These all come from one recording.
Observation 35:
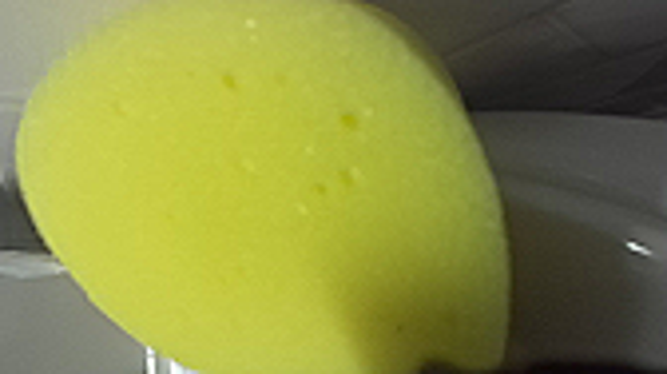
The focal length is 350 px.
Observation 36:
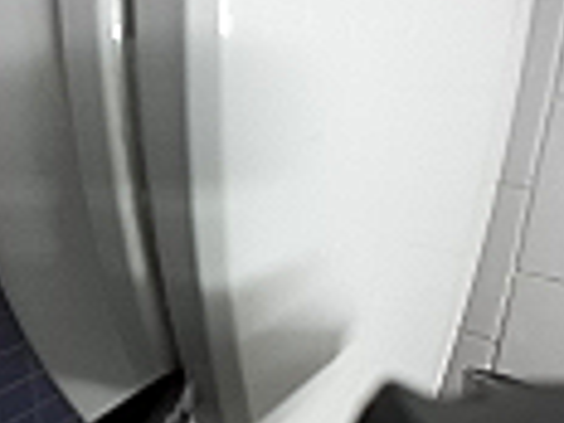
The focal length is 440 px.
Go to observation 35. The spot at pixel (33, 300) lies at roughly 32.2cm from the camera.
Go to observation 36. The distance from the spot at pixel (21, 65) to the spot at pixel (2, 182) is 3.5cm.
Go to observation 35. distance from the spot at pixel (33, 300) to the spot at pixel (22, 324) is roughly 2.2cm
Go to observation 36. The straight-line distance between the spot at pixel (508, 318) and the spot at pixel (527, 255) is 8.1cm.
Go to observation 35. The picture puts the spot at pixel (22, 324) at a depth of 31.5cm.
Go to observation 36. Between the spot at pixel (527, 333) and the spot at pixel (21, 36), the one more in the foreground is the spot at pixel (21, 36).
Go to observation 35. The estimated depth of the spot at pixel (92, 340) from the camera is 33.6cm.
